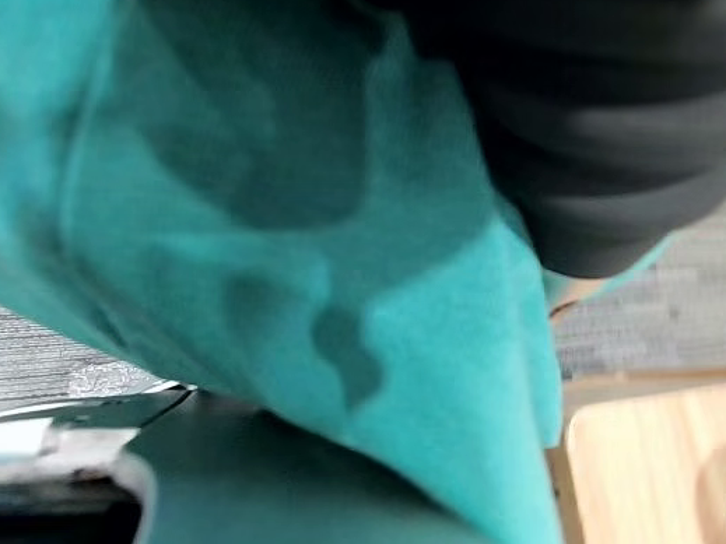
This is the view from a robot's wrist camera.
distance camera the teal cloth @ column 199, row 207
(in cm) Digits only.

6.8

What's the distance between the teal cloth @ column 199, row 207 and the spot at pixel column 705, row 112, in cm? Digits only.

7.8

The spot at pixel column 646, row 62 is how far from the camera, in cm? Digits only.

5.5

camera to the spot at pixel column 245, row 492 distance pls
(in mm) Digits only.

74

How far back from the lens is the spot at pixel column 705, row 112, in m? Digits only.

0.060

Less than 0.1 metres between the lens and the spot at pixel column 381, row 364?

yes

